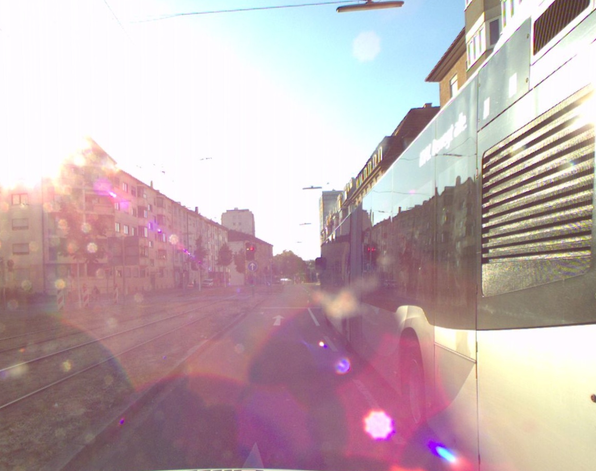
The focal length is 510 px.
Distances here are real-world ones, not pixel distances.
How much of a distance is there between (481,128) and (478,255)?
747 millimetres

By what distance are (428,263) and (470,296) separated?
3.17 ft

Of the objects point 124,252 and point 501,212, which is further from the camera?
point 124,252

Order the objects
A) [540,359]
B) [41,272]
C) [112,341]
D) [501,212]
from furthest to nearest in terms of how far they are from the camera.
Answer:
[41,272], [112,341], [501,212], [540,359]

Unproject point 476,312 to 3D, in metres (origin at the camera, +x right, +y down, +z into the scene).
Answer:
(1.03, 0.47, 3.22)

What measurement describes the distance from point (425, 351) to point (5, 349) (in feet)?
33.6

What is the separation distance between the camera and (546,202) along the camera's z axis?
7.96ft

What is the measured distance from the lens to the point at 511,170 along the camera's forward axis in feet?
9.24

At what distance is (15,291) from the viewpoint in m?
48.2

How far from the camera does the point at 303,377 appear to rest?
25.4ft

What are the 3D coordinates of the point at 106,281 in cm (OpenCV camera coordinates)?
(-2230, 530, 5508)

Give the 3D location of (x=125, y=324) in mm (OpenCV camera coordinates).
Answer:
(-6211, 3133, 17013)

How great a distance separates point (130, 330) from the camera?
48.4 feet

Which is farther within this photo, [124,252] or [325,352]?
[124,252]

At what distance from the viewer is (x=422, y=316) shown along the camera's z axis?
4.47 m

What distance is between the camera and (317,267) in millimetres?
19723

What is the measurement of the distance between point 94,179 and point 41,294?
14155mm

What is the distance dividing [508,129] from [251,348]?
8699mm

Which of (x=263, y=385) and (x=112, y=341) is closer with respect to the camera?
(x=263, y=385)

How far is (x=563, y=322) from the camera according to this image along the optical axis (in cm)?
220

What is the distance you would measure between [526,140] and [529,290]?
0.70 m

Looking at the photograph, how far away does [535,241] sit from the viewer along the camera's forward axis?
258 centimetres

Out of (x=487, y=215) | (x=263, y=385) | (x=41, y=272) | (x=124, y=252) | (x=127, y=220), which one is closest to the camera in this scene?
(x=487, y=215)
